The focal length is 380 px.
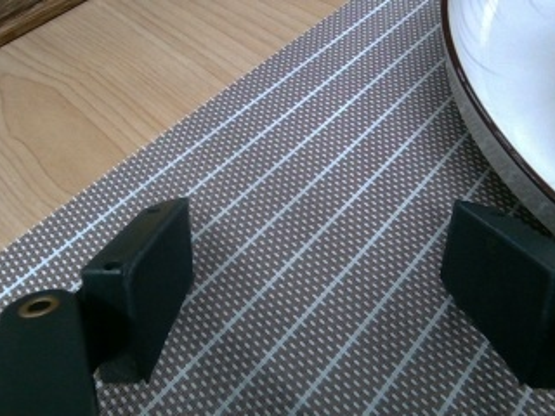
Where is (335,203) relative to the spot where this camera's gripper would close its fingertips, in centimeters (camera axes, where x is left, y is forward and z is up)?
(-0.8, 0.3, 0.8)

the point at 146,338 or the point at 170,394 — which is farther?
the point at 170,394

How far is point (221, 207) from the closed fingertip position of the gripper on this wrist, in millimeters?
28

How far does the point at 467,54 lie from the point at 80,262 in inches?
5.36

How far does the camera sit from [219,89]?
0.139 meters

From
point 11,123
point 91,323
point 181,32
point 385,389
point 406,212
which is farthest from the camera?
point 181,32

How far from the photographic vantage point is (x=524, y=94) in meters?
0.124

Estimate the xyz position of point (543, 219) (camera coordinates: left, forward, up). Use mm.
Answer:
(-59, 82, -2)

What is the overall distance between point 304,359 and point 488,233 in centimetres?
5.2

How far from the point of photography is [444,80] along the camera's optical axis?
0.140m

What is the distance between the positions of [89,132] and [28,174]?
0.023m

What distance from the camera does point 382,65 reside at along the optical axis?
144mm

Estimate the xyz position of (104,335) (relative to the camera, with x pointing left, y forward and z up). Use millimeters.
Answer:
(30, 66, -22)

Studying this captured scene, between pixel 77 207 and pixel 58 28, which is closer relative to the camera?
pixel 77 207

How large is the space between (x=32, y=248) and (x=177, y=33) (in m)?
0.101

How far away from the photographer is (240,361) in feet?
0.307

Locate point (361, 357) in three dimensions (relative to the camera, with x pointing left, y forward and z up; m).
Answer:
(-0.021, 0.094, -0.037)

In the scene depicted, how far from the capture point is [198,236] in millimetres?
110

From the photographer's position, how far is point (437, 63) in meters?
0.145

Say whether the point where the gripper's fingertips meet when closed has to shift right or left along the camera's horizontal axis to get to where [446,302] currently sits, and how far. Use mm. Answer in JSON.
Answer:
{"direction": "right", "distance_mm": 35}

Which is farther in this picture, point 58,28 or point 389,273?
point 58,28

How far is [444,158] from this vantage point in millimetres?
123

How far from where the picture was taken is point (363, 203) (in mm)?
115

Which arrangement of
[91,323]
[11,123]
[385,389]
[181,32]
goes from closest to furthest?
[91,323]
[385,389]
[11,123]
[181,32]

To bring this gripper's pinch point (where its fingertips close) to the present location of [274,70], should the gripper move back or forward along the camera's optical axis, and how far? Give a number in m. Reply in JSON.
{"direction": "forward", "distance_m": 0.032}

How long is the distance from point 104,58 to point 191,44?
3.5 cm

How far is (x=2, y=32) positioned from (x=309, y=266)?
0.157 m
